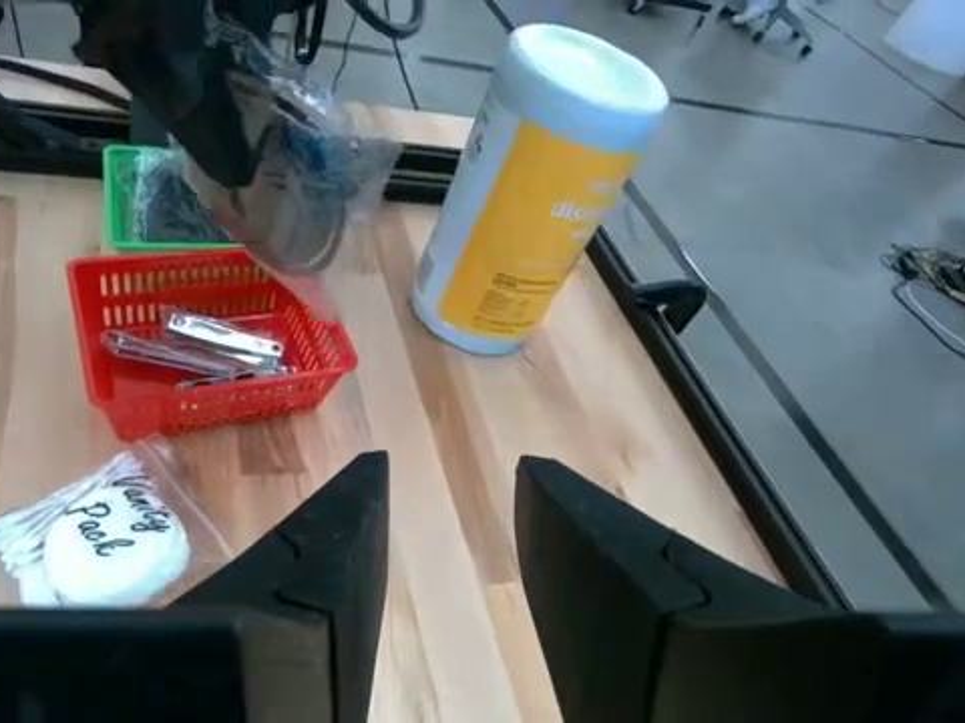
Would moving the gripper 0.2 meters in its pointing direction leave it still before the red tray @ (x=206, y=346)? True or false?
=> true
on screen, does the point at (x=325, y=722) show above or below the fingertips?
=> below
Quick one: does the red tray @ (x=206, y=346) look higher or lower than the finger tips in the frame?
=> higher
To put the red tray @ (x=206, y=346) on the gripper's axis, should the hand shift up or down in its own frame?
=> down
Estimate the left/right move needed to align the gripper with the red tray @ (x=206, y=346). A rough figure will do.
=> 0.13 meters left
